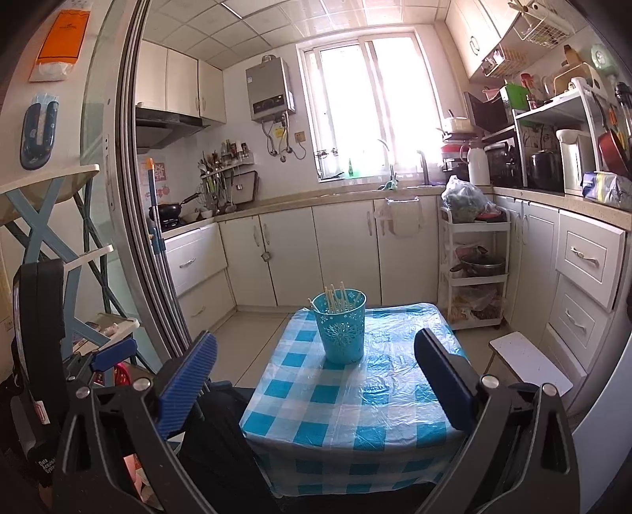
Estimate the camera's range to the spot at pixel 319,293. Answer in metres. A rough figure will do. Depth: 1.6 m.
Looking at this photo, what's the depth of the spot at pixel 211,199, in metres? A rough figure will do. 2.0 m.
Work out how far the spot at pixel 510,228 is from the camera's viewpoint. Answer in metres. A rough figure will do. Somewhere near 0.9 m.
How far does the camera sit from the spot at pixel 125,261, in metres? A rough figure will do. I'd say 0.5 m.
is the spot at pixel 226,331 more distant from the lens than the spot at pixel 437,426 Yep.
Taking 3 m as the threshold, is the spot at pixel 427,247 beyond it from the camera? Nope.
